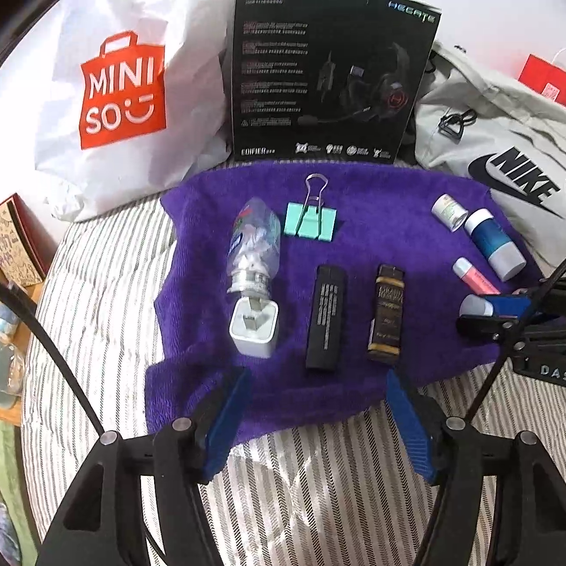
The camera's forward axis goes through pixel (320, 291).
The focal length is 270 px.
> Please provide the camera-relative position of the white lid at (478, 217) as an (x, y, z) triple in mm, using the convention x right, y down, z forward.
(168, -89, 235)
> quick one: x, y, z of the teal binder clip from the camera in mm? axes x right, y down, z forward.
(-10, -67, 216)
